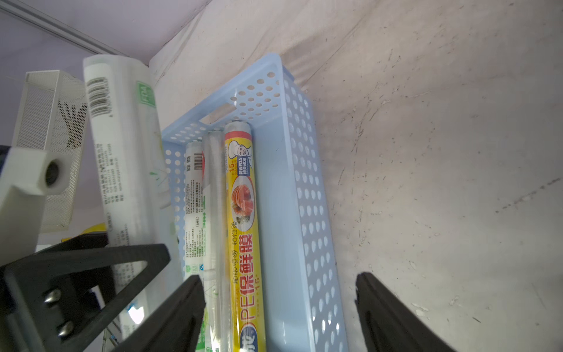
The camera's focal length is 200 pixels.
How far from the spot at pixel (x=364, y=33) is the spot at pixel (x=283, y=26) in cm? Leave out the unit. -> 13.2
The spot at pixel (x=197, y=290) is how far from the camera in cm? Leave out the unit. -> 9.0
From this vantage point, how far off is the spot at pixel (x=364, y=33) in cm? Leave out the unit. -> 22.5
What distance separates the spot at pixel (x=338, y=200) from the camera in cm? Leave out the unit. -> 22.1
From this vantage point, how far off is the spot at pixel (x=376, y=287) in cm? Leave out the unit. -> 8.1
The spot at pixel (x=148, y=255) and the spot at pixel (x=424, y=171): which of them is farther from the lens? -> spot at pixel (x=424, y=171)
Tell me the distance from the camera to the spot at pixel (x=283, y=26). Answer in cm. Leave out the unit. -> 30.2
